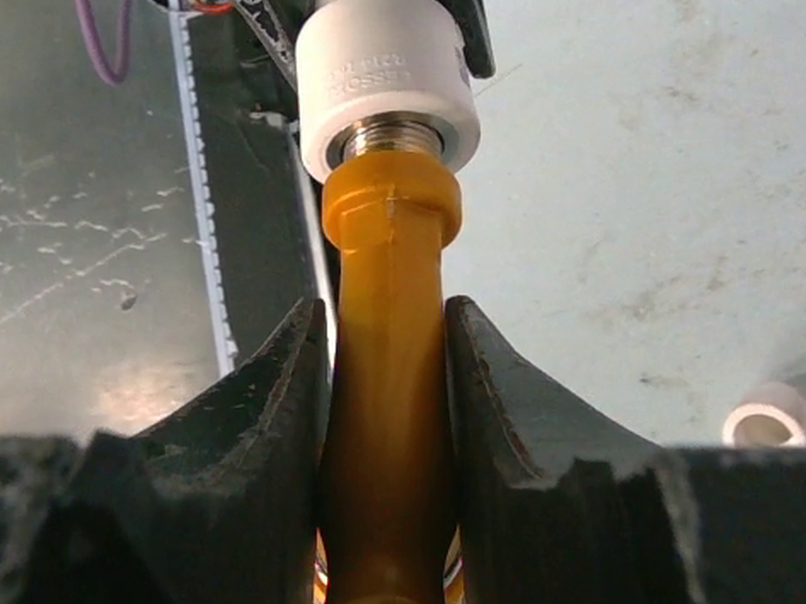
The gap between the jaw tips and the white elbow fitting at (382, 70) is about 48 millimetres.
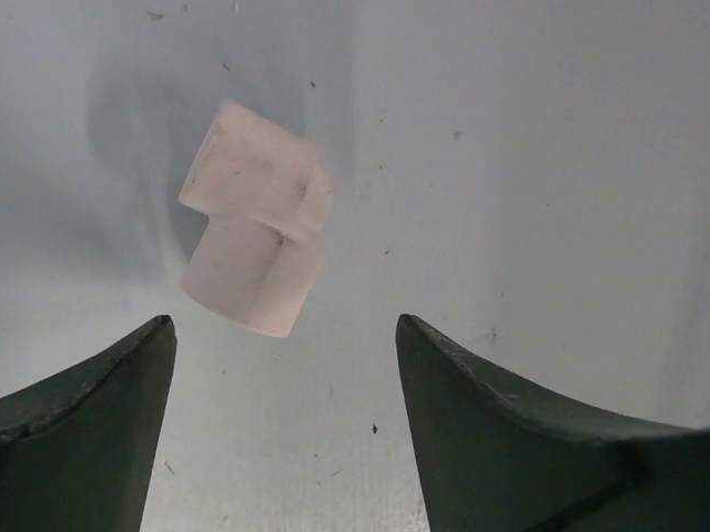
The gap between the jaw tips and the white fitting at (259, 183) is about 45 millimetres.
